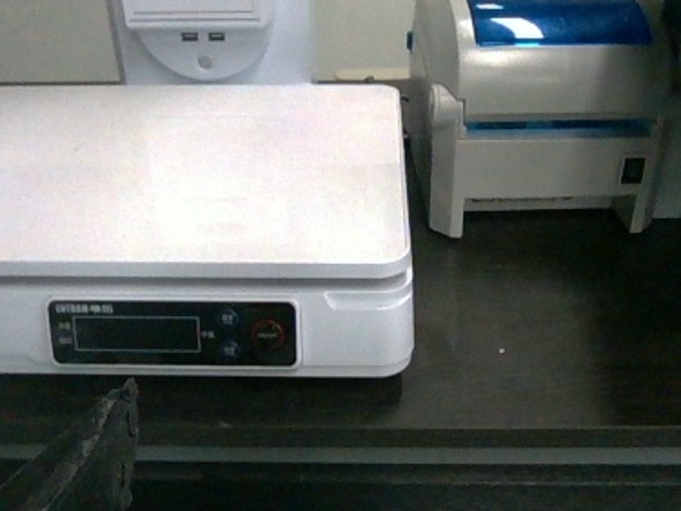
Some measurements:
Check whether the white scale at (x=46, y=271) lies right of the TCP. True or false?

false

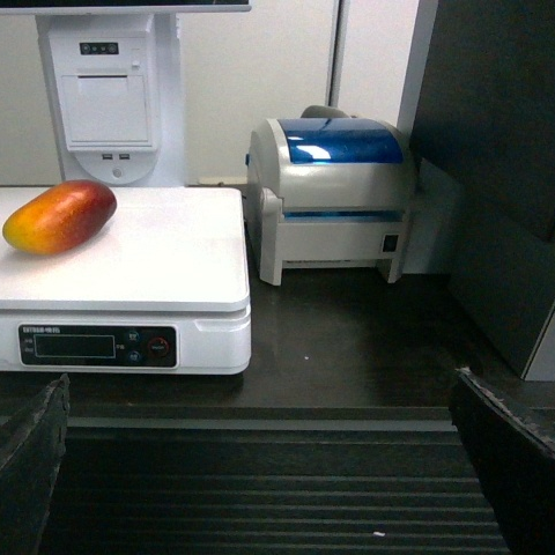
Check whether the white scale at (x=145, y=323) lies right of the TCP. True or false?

false

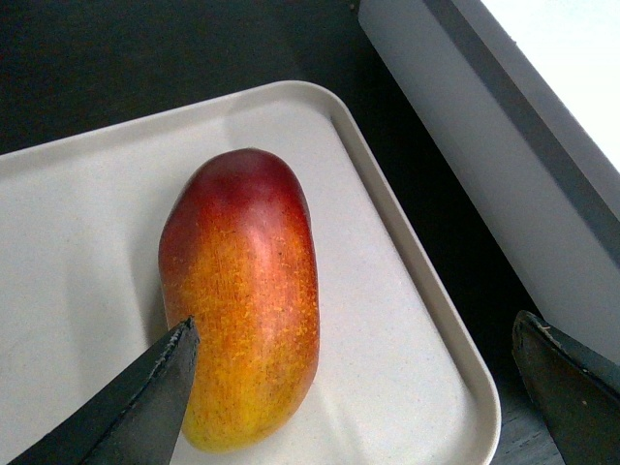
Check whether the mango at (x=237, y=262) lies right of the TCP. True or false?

false

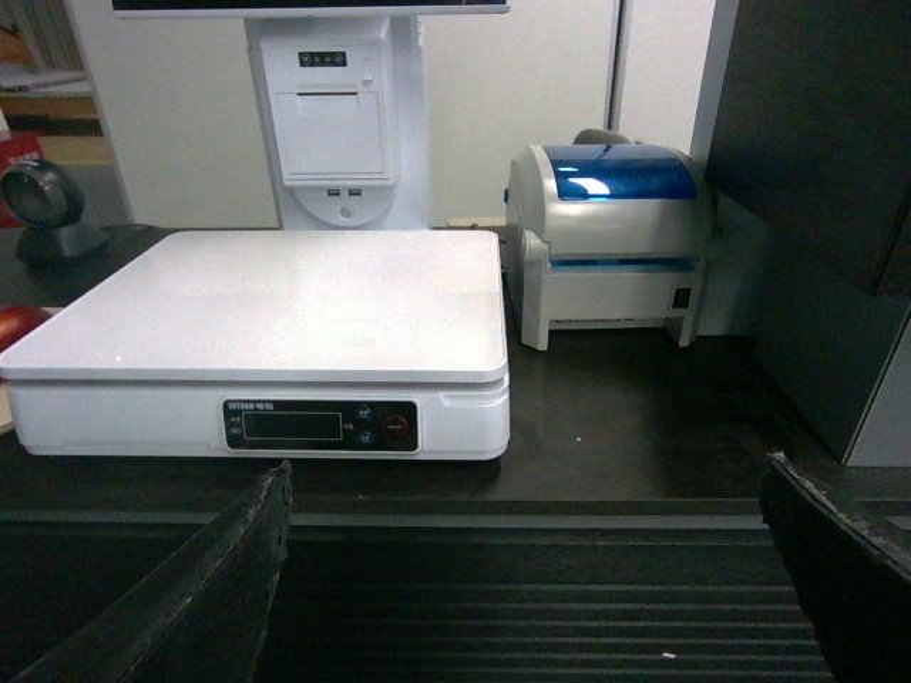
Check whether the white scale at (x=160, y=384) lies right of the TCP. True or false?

false

